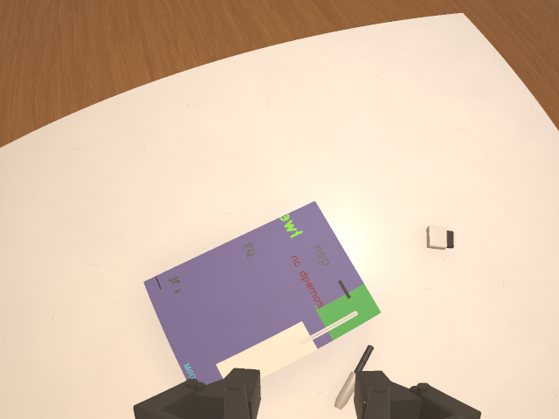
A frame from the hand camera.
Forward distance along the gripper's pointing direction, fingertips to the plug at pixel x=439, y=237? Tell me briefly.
245 millimeters.
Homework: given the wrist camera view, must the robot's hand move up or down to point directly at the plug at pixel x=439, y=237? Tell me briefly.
Up.
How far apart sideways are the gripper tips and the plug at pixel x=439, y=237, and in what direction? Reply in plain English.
136 millimeters right to line up with the plug at pixel x=439, y=237.
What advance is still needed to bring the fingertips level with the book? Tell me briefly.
Still 184 millimeters.
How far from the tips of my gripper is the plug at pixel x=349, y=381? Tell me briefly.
Close to 202 millimeters.
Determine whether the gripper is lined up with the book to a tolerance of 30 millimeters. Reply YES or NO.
NO.
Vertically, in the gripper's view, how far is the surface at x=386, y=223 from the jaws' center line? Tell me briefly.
Move 41 millimeters up.
